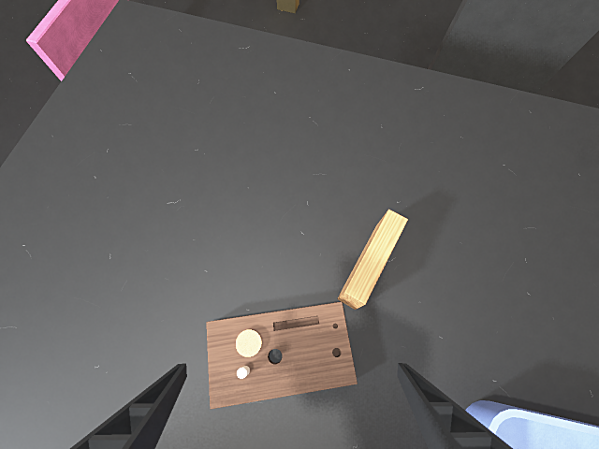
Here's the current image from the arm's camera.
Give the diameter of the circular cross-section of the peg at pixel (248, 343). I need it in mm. 30 mm
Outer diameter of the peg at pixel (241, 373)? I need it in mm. 11 mm
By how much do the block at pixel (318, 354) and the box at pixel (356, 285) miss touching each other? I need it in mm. 5 mm
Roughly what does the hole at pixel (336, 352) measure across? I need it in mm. 11 mm
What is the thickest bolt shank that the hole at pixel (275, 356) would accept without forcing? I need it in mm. 17 mm
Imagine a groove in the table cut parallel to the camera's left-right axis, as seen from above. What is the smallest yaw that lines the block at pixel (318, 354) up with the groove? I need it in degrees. 8 degrees
